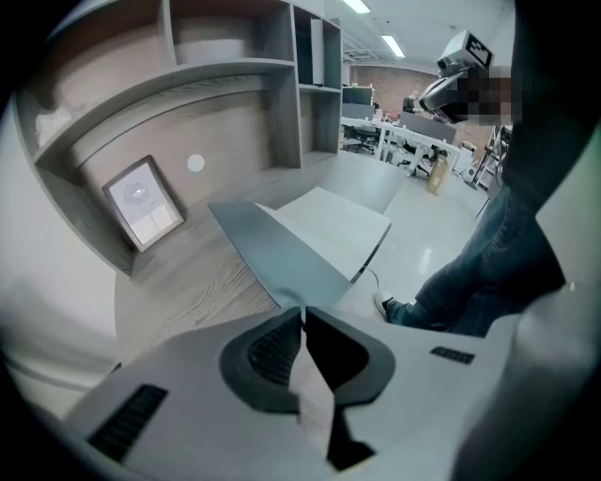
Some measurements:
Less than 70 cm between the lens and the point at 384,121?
no
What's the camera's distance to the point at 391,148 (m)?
roughly 2.175 m
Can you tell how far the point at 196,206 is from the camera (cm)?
roughly 36.8 cm
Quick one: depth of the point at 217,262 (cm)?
roughly 23.5 cm
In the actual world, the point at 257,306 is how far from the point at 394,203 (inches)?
roughly 71.9 in
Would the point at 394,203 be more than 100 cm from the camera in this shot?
yes
